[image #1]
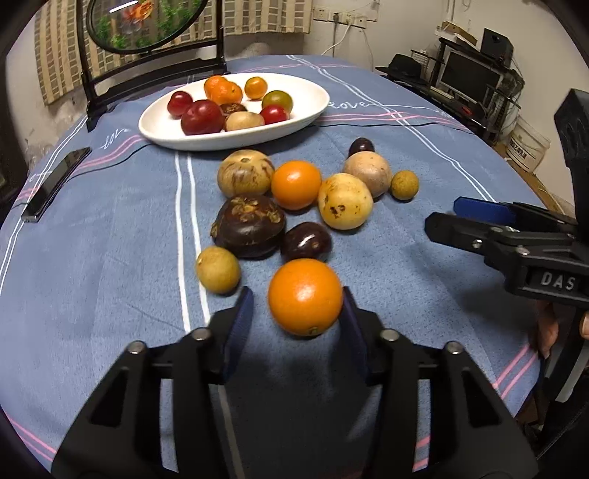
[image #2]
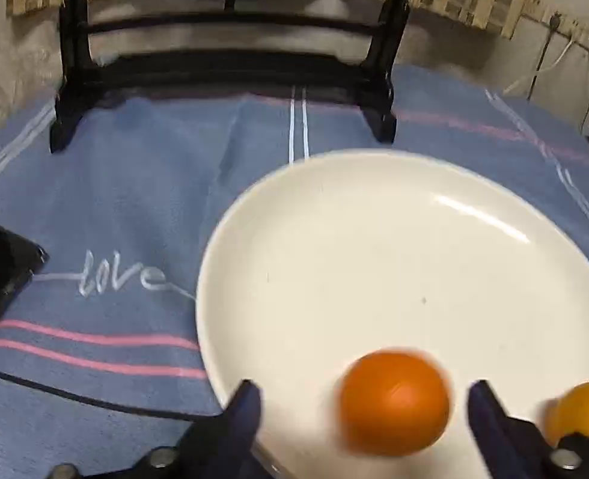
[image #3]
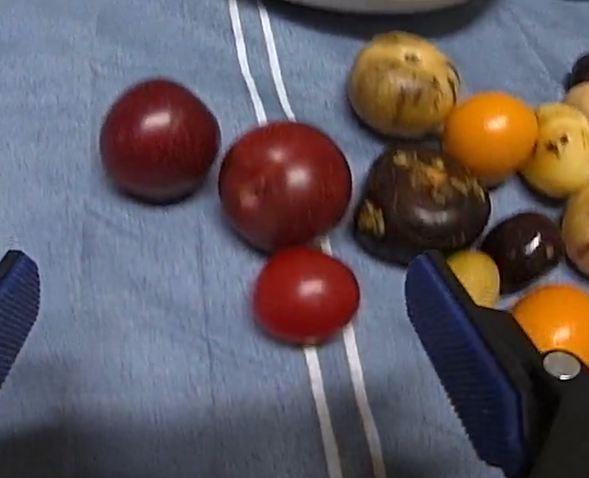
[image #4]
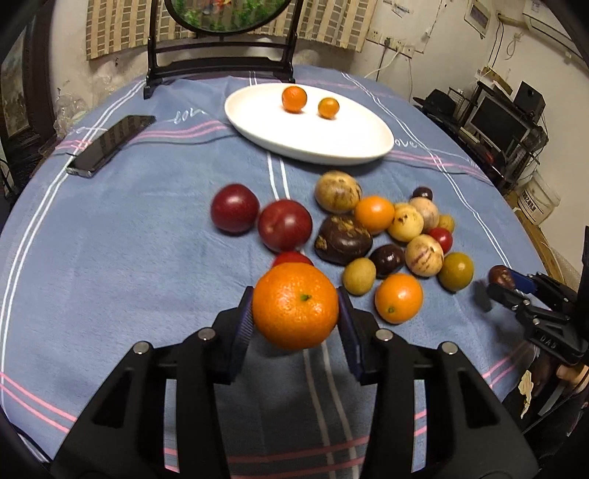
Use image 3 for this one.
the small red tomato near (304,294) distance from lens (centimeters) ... 14.8
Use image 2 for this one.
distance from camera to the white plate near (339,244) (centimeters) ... 22.3
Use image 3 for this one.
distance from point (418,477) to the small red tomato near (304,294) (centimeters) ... 6.9
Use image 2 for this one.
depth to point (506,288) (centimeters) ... 21.2
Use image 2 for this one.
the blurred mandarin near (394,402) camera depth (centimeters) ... 11.7
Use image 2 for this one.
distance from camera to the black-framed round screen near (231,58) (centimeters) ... 35.4
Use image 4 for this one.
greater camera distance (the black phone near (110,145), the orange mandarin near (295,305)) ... black phone
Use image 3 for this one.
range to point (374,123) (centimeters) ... 20.0
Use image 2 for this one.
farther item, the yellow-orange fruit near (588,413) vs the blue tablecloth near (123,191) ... blue tablecloth
